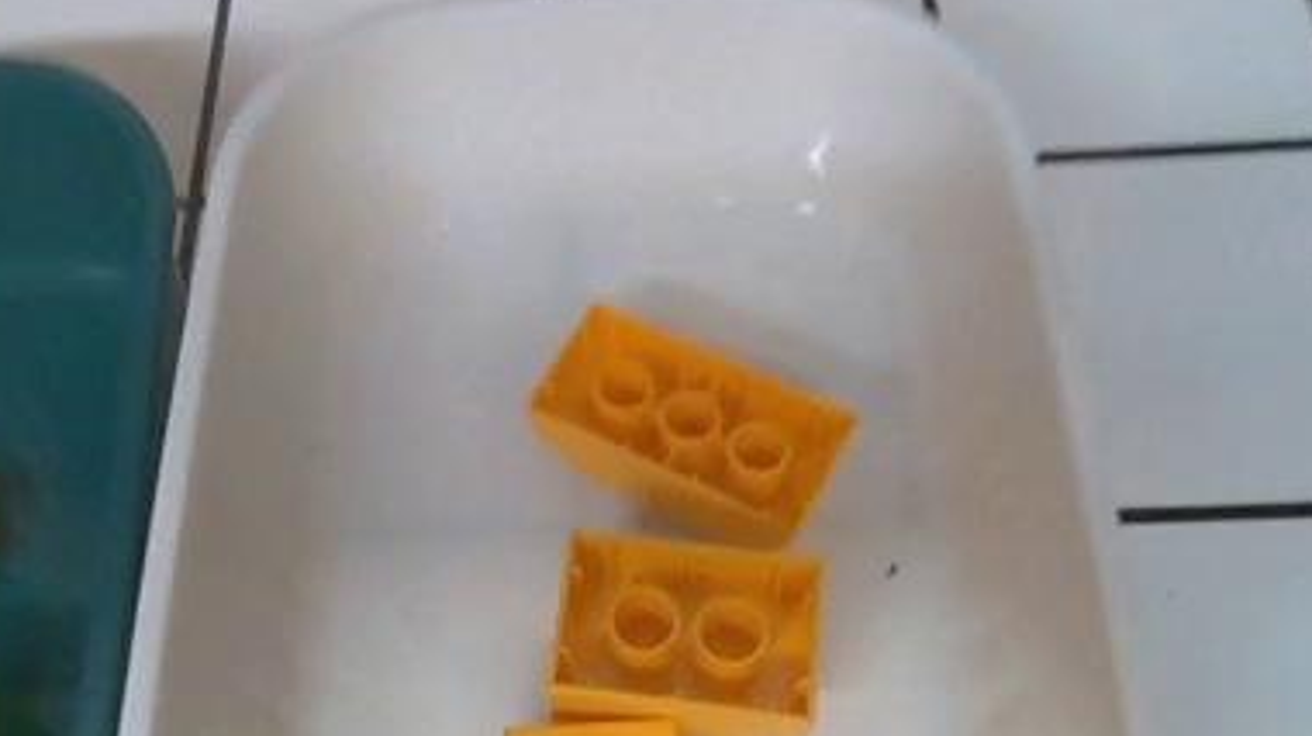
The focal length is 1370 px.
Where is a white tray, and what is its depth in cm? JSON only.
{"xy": [333, 627], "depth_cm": 29.4}
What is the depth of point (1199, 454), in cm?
30.0
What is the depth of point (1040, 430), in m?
0.244
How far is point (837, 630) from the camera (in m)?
0.285
